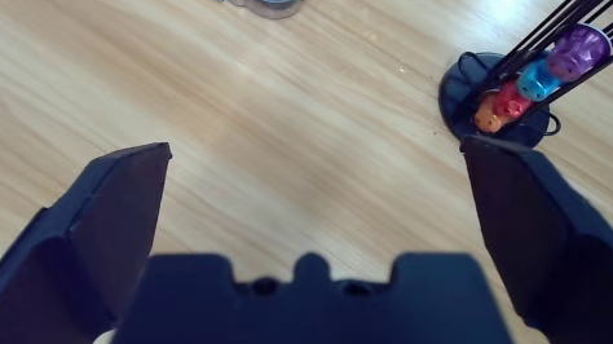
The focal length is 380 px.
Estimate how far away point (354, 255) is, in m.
0.331
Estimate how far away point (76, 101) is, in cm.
34.0
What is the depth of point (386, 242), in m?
0.337
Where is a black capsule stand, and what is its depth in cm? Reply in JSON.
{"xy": [464, 75], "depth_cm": 37.6}
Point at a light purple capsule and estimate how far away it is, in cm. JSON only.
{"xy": [582, 48], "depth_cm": 24.3}
